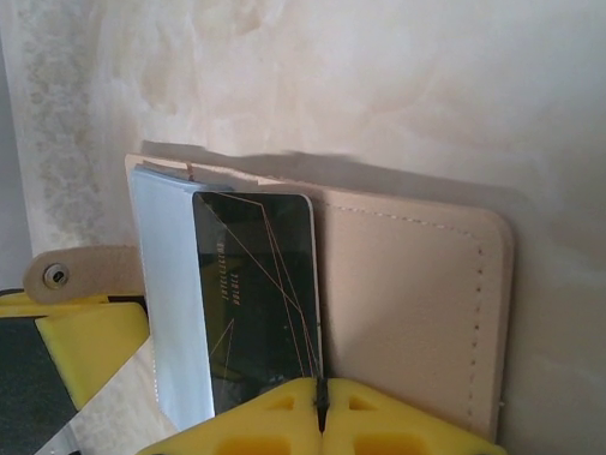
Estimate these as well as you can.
<question>Which object has the greater depth, point (65,100) or point (48,378)?</question>
<answer>point (65,100)</answer>
<question>Which object has the greater depth, point (523,276) or point (243,163)?</question>
<answer>point (243,163)</answer>
<question>Which object has the greater depth, point (85,166) or point (529,23)?</question>
<answer>point (85,166)</answer>
